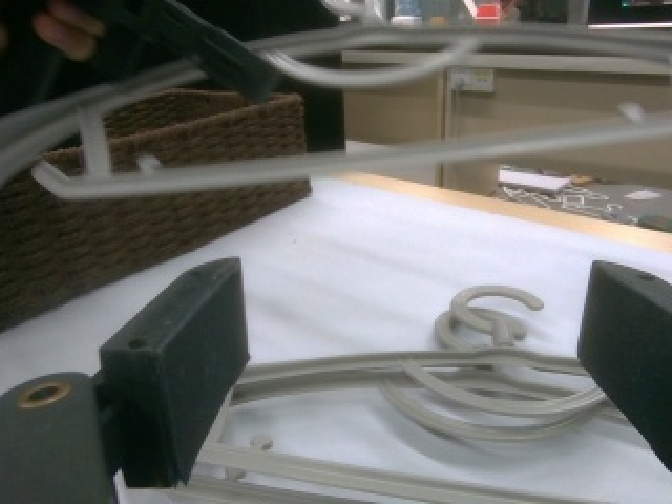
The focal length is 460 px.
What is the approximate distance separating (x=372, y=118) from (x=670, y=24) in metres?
1.21

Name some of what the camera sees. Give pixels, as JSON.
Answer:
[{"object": "held hanger", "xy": [400, 158]}]

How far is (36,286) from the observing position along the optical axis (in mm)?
381

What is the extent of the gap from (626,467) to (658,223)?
2042 mm

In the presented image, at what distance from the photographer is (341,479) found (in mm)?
215

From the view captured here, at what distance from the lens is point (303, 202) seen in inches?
22.58

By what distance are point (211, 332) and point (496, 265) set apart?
1.174 feet

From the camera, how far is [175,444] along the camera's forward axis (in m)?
0.08

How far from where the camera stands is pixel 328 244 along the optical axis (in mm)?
466

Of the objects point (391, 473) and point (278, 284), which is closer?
point (391, 473)

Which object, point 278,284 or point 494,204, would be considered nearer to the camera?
point 278,284

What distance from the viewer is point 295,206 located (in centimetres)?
56.1

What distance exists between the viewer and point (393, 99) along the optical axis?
78.58 inches

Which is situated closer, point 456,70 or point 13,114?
point 13,114

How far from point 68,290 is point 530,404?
36.8cm

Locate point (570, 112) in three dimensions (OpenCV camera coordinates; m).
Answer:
(0.841, -0.502, 1.573)

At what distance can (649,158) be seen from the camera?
148.9 cm

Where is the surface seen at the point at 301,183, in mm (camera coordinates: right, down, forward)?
(-42, -86, 580)
